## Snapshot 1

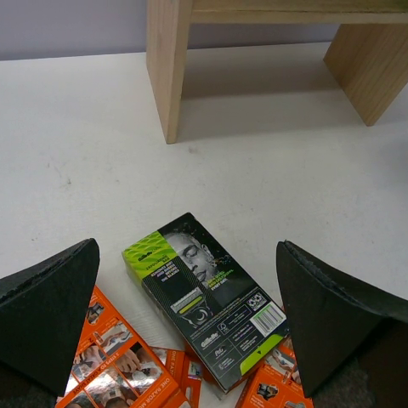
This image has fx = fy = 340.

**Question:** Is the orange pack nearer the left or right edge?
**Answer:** left

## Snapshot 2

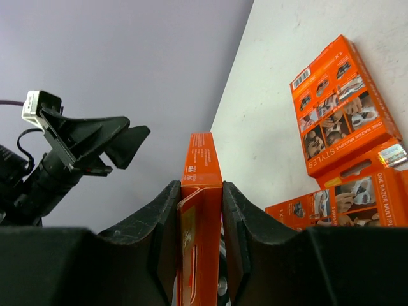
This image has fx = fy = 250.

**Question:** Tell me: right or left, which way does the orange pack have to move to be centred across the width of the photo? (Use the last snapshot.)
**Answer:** left

